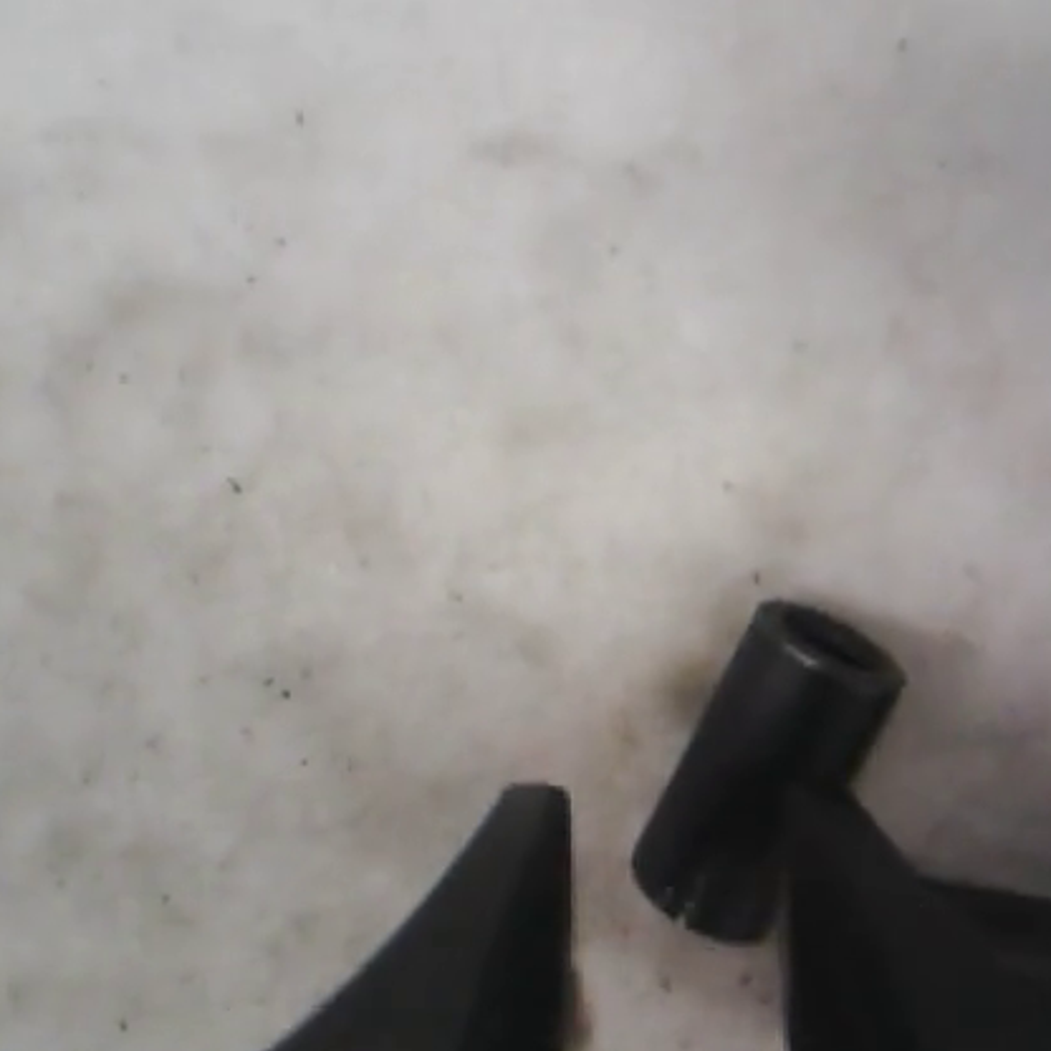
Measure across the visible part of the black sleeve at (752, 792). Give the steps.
True size: about 3.7 cm
Edges: (682, 921), (845, 622)
Size in the image = sqrt((845 - 682)^2 + (921 - 622)^2) = 341 px
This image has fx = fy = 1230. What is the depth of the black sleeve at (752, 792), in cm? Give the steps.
Depth = focal length * true size / size in the image = 1230 * 3.7 / 341 = 13.3 cm
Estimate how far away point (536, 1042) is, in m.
0.094
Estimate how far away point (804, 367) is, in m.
0.134
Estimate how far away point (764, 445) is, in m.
0.136
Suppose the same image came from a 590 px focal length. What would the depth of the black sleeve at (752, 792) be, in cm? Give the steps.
Depth = focal length * true size / size in the image = 590 * 3.7 / 341 = 6.4 cm
